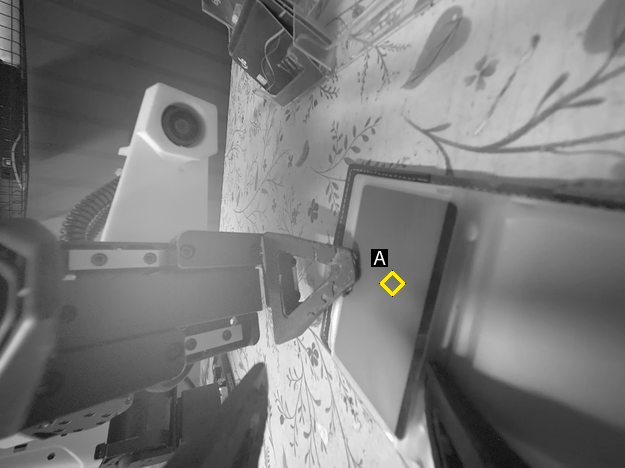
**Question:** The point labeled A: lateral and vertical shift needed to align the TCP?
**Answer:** 2.0cm right; 1.9cm up

